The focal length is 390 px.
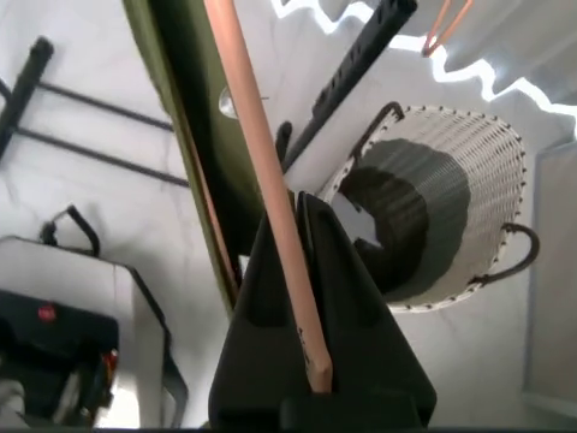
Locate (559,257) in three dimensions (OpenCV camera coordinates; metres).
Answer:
(0.818, 0.125, 1.220)

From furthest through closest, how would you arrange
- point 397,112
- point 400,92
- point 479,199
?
point 400,92
point 479,199
point 397,112

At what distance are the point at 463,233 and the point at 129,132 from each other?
2.916 feet

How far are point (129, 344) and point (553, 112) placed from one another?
5.133 feet

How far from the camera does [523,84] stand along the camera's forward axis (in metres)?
1.391

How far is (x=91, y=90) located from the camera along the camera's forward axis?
1051 millimetres

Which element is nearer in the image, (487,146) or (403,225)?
(487,146)

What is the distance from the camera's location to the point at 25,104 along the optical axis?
3.247ft

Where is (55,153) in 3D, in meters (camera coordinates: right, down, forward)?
(-0.621, -0.169, 0.992)

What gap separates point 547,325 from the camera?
1.189 m

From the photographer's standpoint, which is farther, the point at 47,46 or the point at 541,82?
the point at 541,82

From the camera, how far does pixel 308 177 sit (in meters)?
1.164

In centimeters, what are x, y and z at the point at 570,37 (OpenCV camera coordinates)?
(79.3, -50.4, 113.6)

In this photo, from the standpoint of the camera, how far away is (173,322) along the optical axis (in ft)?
3.243

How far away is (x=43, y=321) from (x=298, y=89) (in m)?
0.925

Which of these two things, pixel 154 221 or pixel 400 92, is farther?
pixel 400 92

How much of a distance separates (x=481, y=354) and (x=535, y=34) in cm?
95.4

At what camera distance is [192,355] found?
98.7 cm

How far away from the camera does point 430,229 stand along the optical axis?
103.4 centimetres

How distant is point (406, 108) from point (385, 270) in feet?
1.651

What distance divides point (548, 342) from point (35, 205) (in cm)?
148.2

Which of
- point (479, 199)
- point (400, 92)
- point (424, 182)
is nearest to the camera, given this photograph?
point (479, 199)

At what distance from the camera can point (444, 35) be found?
1262 mm
